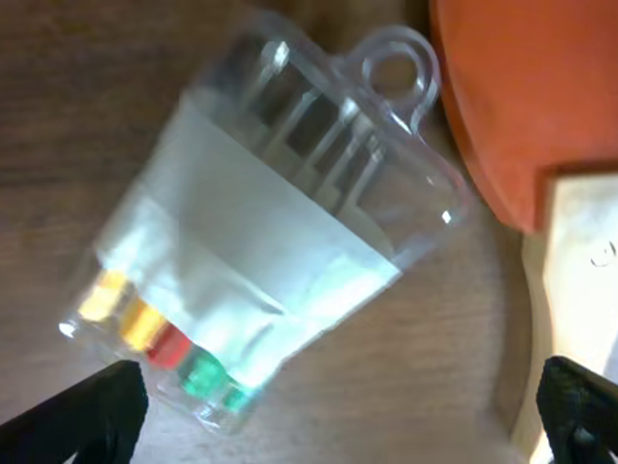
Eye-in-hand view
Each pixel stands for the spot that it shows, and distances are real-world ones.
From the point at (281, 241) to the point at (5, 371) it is 13.6 centimetres.
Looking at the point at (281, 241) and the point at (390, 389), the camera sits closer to the point at (281, 241).
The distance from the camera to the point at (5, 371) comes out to 16.5 centimetres.
